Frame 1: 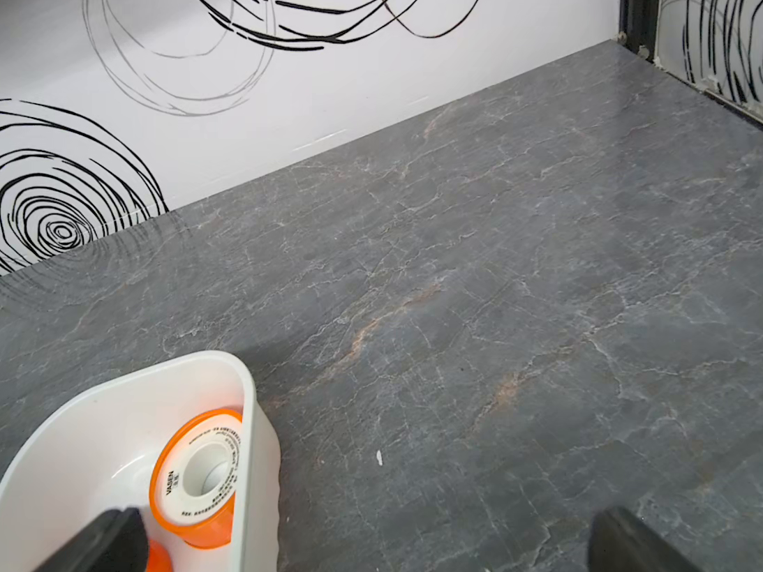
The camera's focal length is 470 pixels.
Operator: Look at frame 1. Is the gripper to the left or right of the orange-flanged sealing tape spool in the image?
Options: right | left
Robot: right
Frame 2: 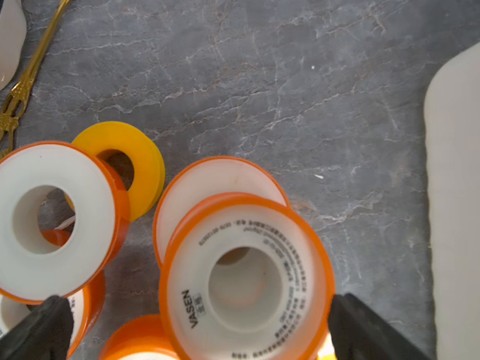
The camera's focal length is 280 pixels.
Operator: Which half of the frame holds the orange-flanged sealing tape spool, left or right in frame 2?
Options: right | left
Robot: left
